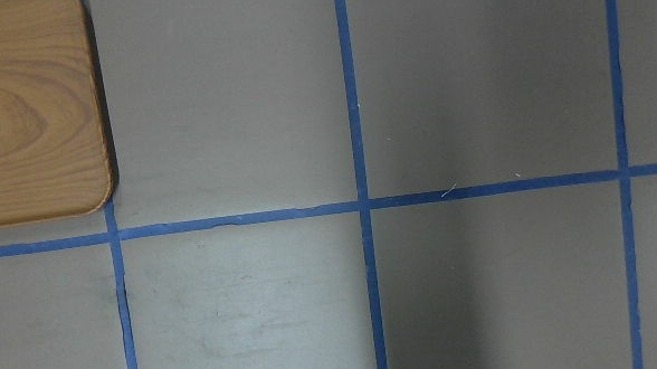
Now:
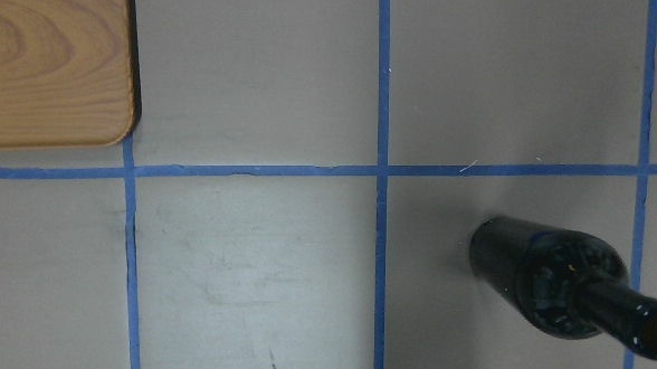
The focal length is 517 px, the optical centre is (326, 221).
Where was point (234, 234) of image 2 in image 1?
[224, 285]
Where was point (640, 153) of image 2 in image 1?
[619, 157]
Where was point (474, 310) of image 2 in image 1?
[474, 333]
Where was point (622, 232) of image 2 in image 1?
[613, 237]
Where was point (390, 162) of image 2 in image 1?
[370, 196]
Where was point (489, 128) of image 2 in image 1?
[466, 150]
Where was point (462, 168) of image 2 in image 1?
[443, 193]
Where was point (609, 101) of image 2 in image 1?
[581, 109]
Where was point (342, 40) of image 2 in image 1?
[308, 82]
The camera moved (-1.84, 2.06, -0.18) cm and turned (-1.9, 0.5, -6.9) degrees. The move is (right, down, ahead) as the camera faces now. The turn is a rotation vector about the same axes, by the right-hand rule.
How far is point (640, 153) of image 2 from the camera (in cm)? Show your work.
In image 1: (619, 157)
Lens distortion: small
Without the rotation = (619, 157) rotated by (1.9, -0.5, 6.9) degrees = (621, 175)
Disparity in y = 175 - 153 = 22 px
Pixels from centre = 175 - 221 = -46 px
Depth = (focal length * move down - pixels from centre * move ahead) / disparity = (517 * 2.06 - (-46) * (-0.18)) / 22 = (1065.02 - 8.28) / 22 = 1056.74 / 22 = 48.0 cm
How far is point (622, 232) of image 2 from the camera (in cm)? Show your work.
In image 1: (613, 237)
Lens distortion: small
Without the rotation = (613, 237) rotated by (1.9, -0.5, 6.9) degrees = (604, 254)
Disparity in y = 254 - 232 = 22 px
Pixels from centre = 254 - 221 = 33 px
Depth = (focal length * move down - pixels from centre * move ahead) / disparity = (517 * 2.06 - 33 * (-0.18)) / 22 = (1065.02 - (-5.94)) / 22 = 1070.96 / 22 = 48.7 cm
